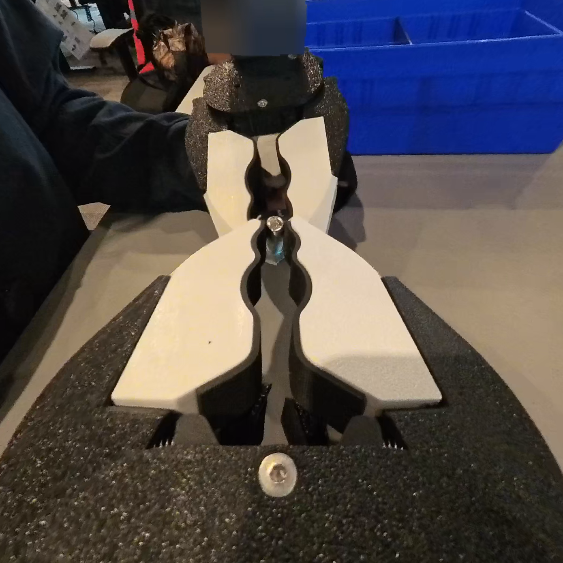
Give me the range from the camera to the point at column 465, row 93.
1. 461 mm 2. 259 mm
2. 259 mm
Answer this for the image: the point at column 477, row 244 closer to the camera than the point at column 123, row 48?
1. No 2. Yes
2. Yes
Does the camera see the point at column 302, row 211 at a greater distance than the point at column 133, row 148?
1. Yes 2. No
2. No
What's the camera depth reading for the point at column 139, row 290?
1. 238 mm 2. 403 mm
1. 238 mm
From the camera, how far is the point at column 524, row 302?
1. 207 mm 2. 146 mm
1. 207 mm
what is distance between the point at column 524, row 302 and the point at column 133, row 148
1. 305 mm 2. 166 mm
1. 305 mm
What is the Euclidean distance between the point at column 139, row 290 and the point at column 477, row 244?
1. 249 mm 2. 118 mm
1. 249 mm
